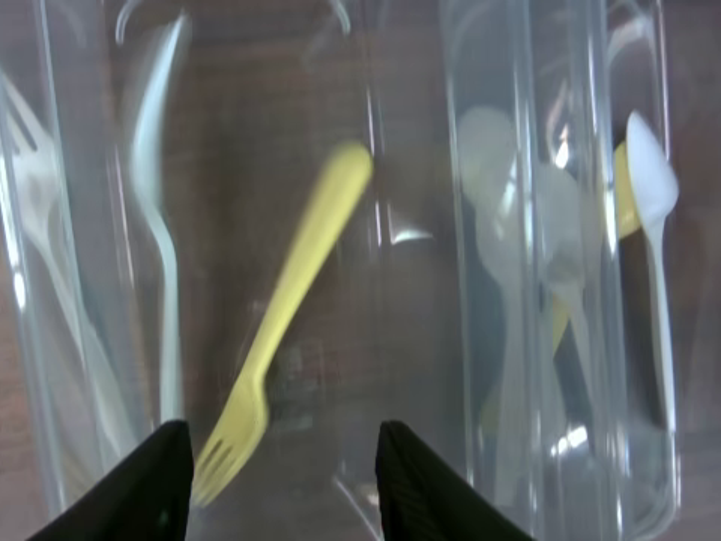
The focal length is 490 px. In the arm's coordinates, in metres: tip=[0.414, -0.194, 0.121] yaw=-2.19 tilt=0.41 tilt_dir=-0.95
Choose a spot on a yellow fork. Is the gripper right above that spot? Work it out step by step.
Yellow fork: at (239, 429)
Where the gripper would land: (247, 324)
Offset right in the image ≈ -0.004 m
Offset up in the image ≈ -0.048 m
Image right, in the arm's axes = (cos(yaw), sin(yaw)) = (cos(-2.19), sin(-2.19)) = (-0.580, -0.814)
Image up, in the arm's axes = (-sin(yaw), cos(yaw)) = (0.814, -0.580)
Move = offset right × image right + offset up × image up = -0.004 × (-0.580, -0.814) + (-0.048) × (0.814, -0.580) = (-0.037, 0.031) m
New position = tip + move = (0.414, -0.194) + (-0.037, 0.031) = (0.377, -0.163) m
Distance to move = √((-0.037)² + 0.031²) = 0.048 m
Lined up (within 0.02 m)? 0.048 ≥ 0.02, so no
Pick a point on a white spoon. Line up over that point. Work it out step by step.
White spoon: at (651, 170)
Where the gripper would land: (247, 324)
Offset right in the image ≈ 0.191 m
Offset up in the image ≈ 0.073 m
Image right, in the arm's axes = (cos(yaw), sin(yaw)) = (cos(-2.19), sin(-2.19)) = (-0.580, -0.814)
Image up, in the arm's axes = (-sin(yaw), cos(yaw)) = (0.814, -0.580)
Move = offset right × image right + offset up × image up = 0.191 × (-0.580, -0.814) + 0.073 × (0.814, -0.580) = (-0.051, -0.198) m
New position = tip + move = (0.414, -0.194) + (-0.051, -0.198) = (0.363, -0.392) m
Distance to move = √((-0.051)² + (-0.198)²) = 0.204 m
Lined up to begin with (within 0.02 m)? 0.204 ≥ 0.02, so no
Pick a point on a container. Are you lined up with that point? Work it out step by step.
Container: at (173, 107)
Where the gripper would land: (247, 324)
Offset right in the image ≈ -0.032 m
Offset up in the image ≈ 0.095 m
Image right, in the arm's axes = (cos(yaw), sin(yaw)) = (cos(-2.19), sin(-2.19)) = (-0.580, -0.814)
Image up, in the arm's axes = (-sin(yaw), cos(yaw)) = (0.814, -0.580)
Move = offset right × image right + offset up × image up = -0.032 × (-0.580, -0.814) + 0.095 × (0.814, -0.580) = (0.096, -0.029) m
New position = tip + move = (0.414, -0.194) + (0.096, -0.029) = (0.510, -0.223) m
Distance to move = √(0.096² + (-0.029)²) = 0.100 m
Lined up (within 0.02 m)? 0.100 ≥ 0.02, so no
